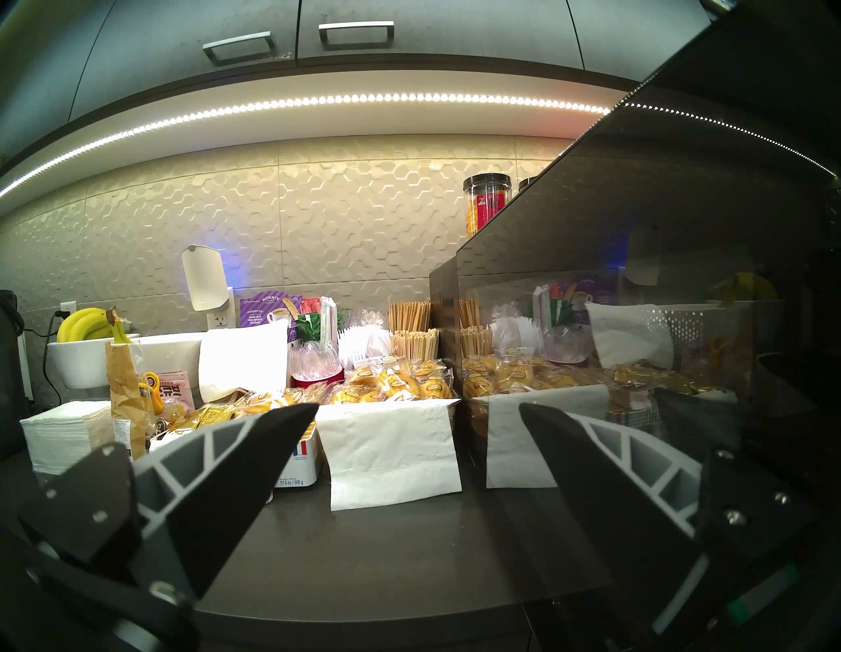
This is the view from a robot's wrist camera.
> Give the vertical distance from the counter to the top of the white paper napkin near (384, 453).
107 mm
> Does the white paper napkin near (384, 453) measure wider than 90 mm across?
yes
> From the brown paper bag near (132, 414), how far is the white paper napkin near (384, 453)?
368 mm
